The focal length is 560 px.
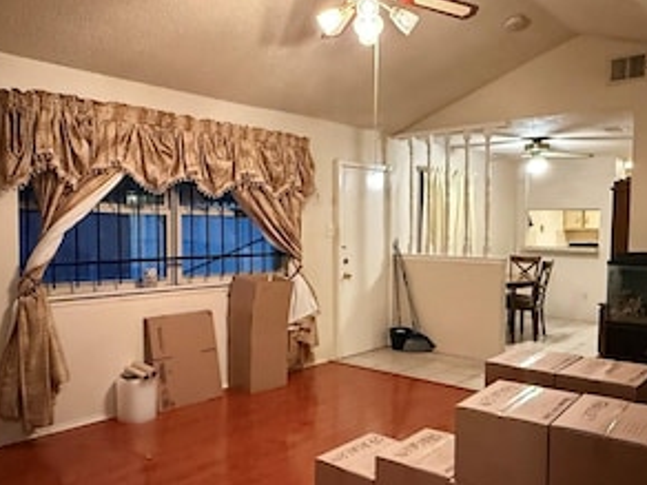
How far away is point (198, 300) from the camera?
4.51m

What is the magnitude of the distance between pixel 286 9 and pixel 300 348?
113 inches

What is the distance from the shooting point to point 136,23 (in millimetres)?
3425

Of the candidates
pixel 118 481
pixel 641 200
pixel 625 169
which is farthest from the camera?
pixel 625 169

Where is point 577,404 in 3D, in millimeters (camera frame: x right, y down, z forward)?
(832, 529, 1774)

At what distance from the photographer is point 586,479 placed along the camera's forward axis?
154cm

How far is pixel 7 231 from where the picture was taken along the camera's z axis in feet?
11.5

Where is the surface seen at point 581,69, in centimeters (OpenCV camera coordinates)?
(220, -146, 466)

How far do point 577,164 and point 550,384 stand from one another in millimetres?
6365

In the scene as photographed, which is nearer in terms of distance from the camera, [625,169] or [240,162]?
[240,162]

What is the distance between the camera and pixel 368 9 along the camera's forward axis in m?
2.67

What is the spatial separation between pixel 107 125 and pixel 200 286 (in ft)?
4.65

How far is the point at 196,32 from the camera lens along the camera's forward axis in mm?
3628

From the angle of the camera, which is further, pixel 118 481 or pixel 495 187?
pixel 495 187

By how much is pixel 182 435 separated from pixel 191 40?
8.32ft

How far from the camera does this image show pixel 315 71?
4.46m

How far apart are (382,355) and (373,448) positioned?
3417 mm

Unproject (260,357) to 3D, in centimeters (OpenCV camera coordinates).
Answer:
(-49, 93, 453)

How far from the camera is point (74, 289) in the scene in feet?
12.8

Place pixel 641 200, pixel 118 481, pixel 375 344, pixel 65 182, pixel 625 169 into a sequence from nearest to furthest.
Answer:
1. pixel 118 481
2. pixel 65 182
3. pixel 641 200
4. pixel 375 344
5. pixel 625 169

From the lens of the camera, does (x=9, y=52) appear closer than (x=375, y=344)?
Yes

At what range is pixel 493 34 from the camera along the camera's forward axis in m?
4.39

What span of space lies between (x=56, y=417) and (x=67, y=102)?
79.1 inches
